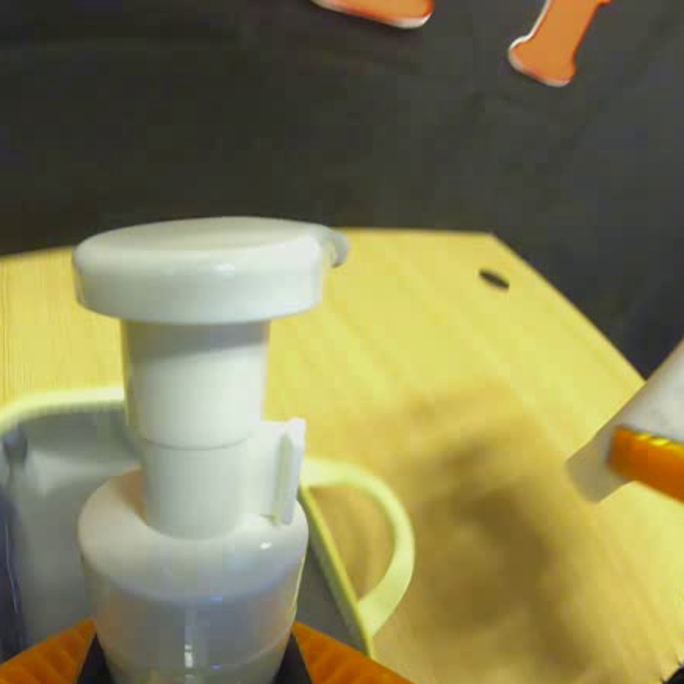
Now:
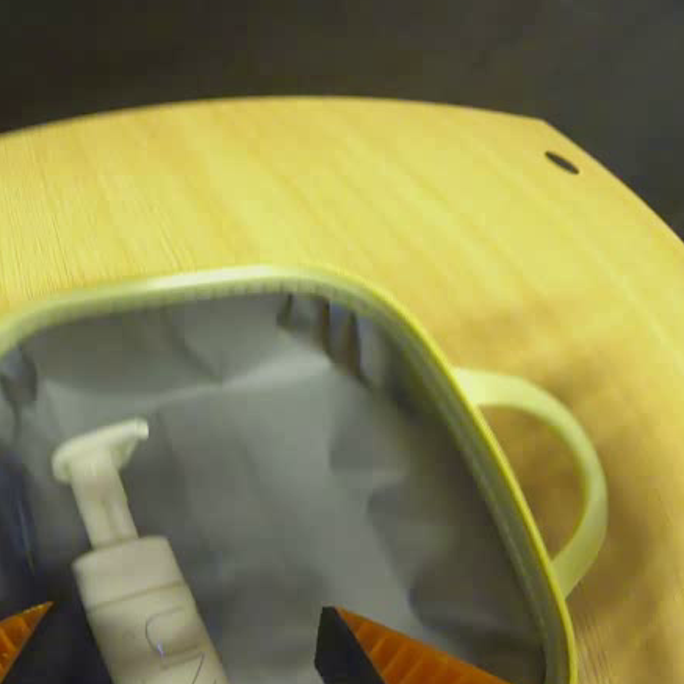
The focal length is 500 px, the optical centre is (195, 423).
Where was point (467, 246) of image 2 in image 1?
[385, 352]
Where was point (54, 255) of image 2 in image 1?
[57, 356]
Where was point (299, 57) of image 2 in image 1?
[258, 200]
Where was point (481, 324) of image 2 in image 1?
[391, 412]
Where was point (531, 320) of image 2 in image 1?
[438, 406]
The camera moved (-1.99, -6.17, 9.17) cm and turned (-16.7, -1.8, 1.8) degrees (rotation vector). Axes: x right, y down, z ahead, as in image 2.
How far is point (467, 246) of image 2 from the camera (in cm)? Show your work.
Match in image 1: (385, 352)
Lens distortion: too large to triangulate
Depth ≈ 36.7 cm
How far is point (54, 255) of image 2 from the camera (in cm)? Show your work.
Match in image 1: (57, 356)
Lens distortion: too large to triangulate
Depth ≈ 33.4 cm
